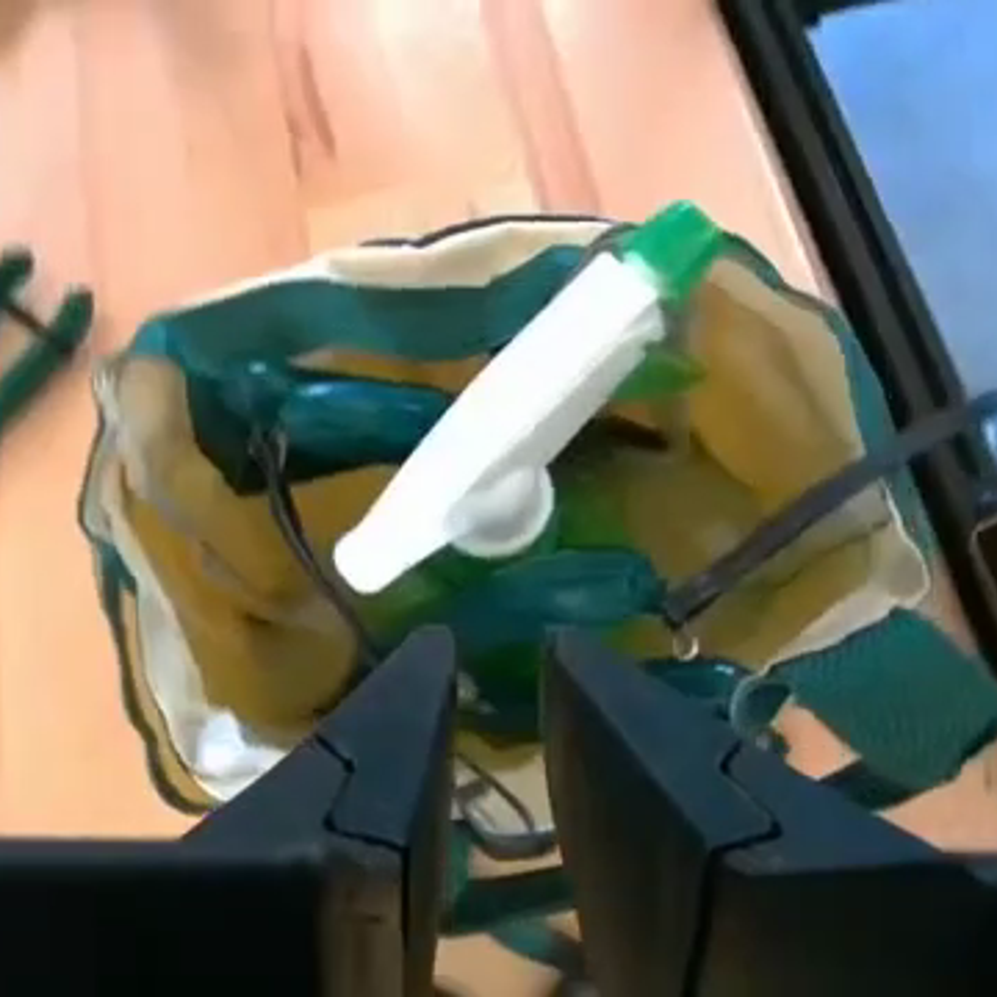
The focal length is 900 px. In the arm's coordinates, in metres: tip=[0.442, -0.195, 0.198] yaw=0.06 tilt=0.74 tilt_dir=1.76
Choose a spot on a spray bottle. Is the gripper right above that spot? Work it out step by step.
Spray bottle: at (516, 416)
Going straight down, the gripper lands at: (508, 737)
Offset right in the image ≈ 0.005 m
Offset up in the image ≈ 0.053 m
Image right, in the arm's axes = (cos(yaw), sin(yaw)) = (cos(0.06), sin(0.06)) = (0.998, 0.060)
Image up, in the arm's axes = (-sin(yaw), cos(yaw)) = (-0.060, 0.998)
Move = offset right · image right + offset up · image up = 0.005 · (0.998, 0.060) + 0.053 · (-0.060, 0.998) = (0.002, 0.053) m
Goal = tip + move = (0.442, -0.195) + (0.002, 0.053) = (0.444, -0.142) m
Length of the move = √(0.002² + 0.053²) = 0.053 m
Lined up (within 0.02 m)? 0.053 ≥ 0.02, so no
